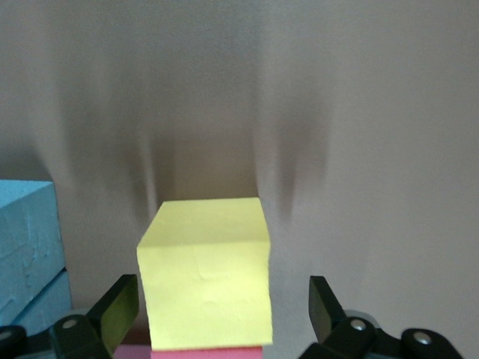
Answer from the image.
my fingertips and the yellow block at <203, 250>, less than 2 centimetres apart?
no
